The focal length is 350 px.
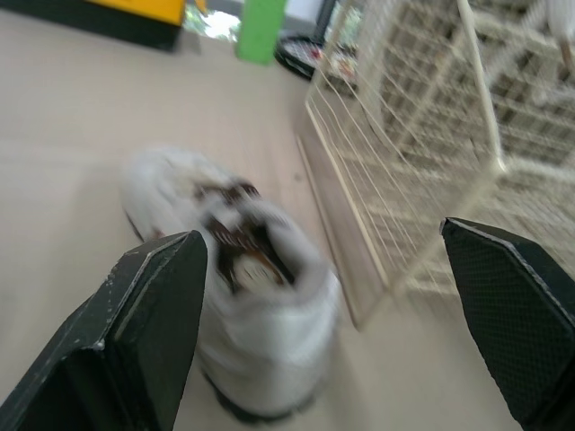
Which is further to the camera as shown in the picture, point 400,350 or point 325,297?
point 400,350

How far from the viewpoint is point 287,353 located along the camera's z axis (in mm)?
118

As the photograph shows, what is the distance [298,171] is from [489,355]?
0.221 m

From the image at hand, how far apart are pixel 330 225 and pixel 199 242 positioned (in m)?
0.155

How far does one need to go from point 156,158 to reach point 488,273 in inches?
6.90

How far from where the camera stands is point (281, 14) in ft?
1.414

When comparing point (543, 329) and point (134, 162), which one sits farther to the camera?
point (134, 162)

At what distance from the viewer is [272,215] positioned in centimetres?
16.1

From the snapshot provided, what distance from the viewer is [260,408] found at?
13.1cm

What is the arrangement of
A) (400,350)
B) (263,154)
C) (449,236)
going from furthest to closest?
(263,154) → (400,350) → (449,236)

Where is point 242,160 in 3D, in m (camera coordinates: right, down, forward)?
(-0.037, -0.043, 0.276)

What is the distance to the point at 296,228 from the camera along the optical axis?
0.160 meters

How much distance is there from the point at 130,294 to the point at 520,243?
0.259 feet

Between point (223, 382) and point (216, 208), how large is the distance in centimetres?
6.9

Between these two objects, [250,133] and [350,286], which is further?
[250,133]

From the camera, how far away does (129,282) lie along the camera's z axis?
0.066 m

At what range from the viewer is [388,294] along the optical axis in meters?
0.180

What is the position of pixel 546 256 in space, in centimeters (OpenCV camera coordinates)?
(5.3, 0.8, 7.2)

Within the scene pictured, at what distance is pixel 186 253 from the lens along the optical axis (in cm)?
8.6

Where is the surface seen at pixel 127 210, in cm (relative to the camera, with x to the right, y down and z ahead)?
(-8.7, -0.3, 19.0)

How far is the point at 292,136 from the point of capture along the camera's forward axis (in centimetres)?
33.1

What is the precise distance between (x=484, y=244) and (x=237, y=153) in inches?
8.85

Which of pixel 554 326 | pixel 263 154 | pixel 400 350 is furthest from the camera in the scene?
pixel 263 154
